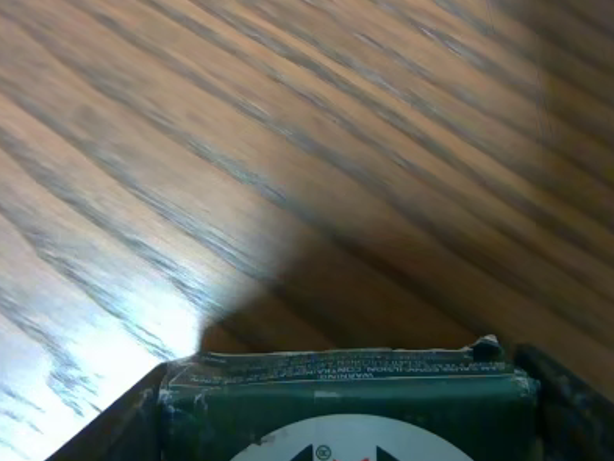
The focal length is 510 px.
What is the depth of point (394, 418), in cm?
7.6
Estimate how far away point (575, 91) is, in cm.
10.1
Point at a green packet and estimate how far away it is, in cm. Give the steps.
Pixel: (375, 421)
Endpoints: (161, 417), (533, 417)
Size in pixels = 533 - 161 = 372 px
Real size ~ 5.7 cm
Distance = focal length * real size / size in pixels = 510 * 5.7 / 372 = 7.8 cm
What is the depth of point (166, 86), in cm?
10.3
